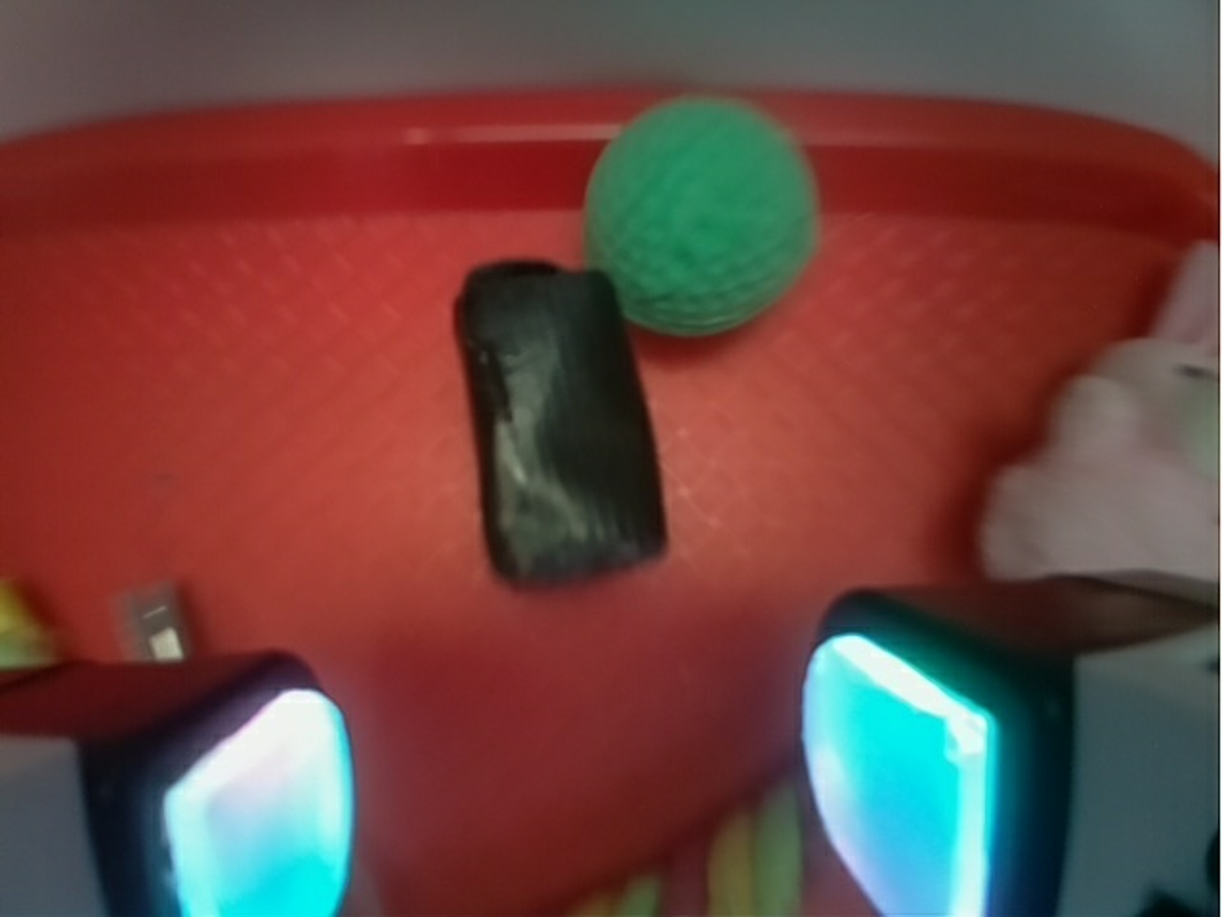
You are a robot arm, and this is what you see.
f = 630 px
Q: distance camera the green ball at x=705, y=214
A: Around 9.4 cm.
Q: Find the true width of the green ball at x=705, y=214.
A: Around 3.7 cm.
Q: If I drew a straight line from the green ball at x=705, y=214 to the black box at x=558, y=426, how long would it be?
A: Around 4.2 cm.
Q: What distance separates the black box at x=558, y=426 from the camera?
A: Around 8.0 cm.
